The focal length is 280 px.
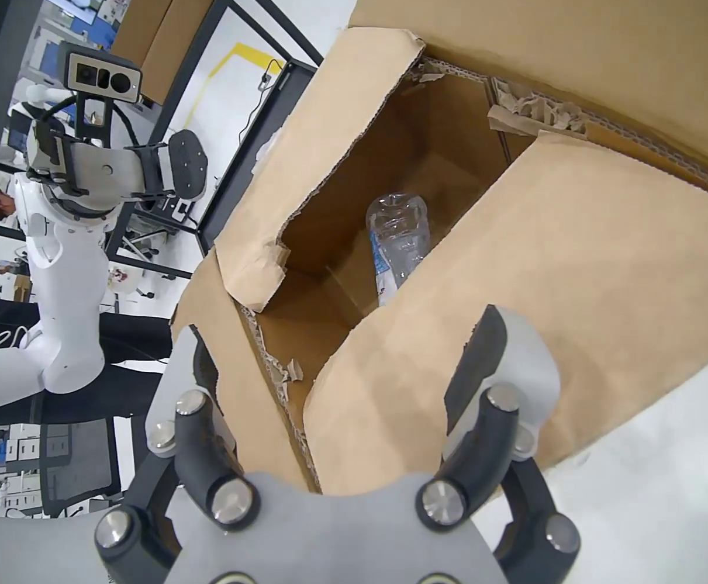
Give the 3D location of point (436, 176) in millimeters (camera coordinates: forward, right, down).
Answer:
(325, 94, -130)

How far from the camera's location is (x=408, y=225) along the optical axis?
29.7 centimetres

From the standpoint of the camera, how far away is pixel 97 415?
0.640m

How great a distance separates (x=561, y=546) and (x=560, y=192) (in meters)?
0.122

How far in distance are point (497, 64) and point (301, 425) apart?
0.238 meters

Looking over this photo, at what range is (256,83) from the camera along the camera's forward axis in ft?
5.918

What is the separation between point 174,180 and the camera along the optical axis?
25.7 cm

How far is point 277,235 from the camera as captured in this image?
221 mm

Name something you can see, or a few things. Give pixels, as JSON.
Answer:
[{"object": "clear plastic bottle", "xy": [396, 245]}]

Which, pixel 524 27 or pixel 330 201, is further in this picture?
pixel 330 201

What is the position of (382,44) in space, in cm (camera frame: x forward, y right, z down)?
(18.9, 2.0, -17.0)

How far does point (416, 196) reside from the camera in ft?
0.985

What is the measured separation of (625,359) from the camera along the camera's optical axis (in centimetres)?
9.3

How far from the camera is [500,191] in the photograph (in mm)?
135

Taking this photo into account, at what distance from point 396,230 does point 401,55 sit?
0.153 meters

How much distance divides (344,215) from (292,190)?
131mm

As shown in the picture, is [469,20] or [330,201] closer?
[469,20]

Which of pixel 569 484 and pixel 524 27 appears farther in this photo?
pixel 569 484
